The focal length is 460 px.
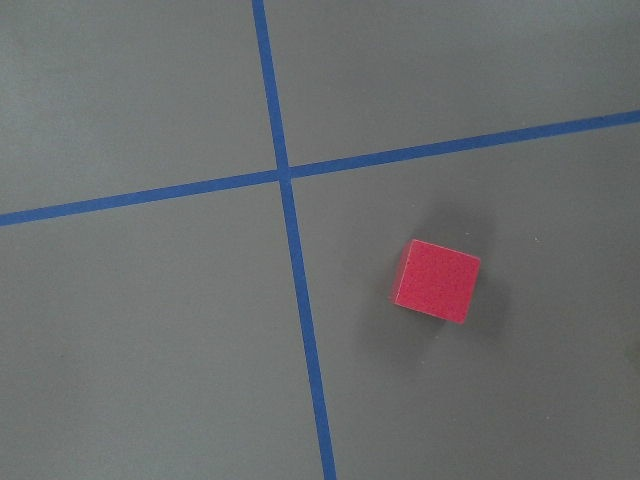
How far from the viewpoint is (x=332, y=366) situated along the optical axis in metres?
0.384

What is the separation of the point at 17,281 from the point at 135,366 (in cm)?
12.7

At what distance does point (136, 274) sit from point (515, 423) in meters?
0.337

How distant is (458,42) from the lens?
396 millimetres

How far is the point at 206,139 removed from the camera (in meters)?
0.400

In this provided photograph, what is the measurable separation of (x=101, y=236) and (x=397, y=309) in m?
0.259

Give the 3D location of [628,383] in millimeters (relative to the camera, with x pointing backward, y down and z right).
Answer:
(-373, 114, 249)

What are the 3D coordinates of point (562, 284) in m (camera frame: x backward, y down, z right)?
(-0.380, 0.035, 0.199)

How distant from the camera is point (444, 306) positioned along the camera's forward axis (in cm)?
33.1

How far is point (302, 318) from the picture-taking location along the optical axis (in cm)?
38.7

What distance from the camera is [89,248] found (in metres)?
0.398

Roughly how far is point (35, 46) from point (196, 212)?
0.693ft

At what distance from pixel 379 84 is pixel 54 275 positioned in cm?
32.3

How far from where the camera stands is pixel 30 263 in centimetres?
40.0

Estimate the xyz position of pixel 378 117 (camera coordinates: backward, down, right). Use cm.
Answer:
(-39.5, -10.6, 5.0)

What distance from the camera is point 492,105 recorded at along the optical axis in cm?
39.2

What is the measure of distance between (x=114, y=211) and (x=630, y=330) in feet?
1.446

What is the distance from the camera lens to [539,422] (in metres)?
0.374
